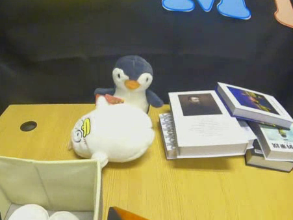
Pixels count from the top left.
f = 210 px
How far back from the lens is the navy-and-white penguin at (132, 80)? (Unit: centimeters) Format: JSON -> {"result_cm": 53.5}
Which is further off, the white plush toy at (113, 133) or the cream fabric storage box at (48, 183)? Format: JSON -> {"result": "white plush toy"}
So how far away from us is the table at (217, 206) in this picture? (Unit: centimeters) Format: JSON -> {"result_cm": 40.6}
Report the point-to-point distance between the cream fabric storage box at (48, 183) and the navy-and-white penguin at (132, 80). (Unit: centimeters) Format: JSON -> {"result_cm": 34.7}
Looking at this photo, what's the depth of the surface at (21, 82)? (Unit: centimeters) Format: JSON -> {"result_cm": 74.7}
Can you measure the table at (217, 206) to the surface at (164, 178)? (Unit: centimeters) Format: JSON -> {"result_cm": 14.8}
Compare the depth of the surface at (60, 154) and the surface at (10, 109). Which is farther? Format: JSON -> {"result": "surface at (10, 109)"}
